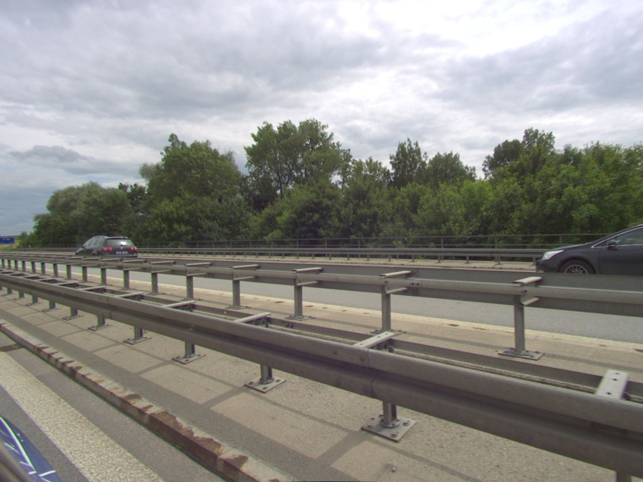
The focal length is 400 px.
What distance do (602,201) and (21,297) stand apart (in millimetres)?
27210

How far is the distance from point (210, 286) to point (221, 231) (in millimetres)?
50047

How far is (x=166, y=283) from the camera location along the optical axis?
33.9 ft

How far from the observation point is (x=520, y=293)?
10.6ft

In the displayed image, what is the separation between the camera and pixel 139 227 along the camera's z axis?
7405 cm

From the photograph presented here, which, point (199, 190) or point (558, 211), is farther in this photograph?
point (199, 190)

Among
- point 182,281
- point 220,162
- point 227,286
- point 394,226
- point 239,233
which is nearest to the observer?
point 227,286

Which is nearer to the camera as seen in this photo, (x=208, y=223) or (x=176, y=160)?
(x=208, y=223)

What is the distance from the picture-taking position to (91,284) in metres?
9.62

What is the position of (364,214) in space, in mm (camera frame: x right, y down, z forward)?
(3475, -2059, 32256)

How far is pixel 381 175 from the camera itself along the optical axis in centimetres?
4972

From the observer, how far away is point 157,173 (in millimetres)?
66404

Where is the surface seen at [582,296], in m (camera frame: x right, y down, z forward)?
(2.17, 0.45, 3.27)

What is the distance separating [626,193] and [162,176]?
2309 inches

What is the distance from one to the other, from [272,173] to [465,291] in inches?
2942

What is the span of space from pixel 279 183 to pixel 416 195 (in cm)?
4729

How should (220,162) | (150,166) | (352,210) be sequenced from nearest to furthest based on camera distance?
(352,210), (220,162), (150,166)

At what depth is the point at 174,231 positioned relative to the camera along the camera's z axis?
5710 centimetres

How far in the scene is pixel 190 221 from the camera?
5780cm

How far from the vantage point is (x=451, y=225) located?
27.2 meters

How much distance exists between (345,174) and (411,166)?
2172 cm

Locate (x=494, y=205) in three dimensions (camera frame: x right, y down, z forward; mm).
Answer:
(12047, -2429, 27549)

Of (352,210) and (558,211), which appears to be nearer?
(558,211)
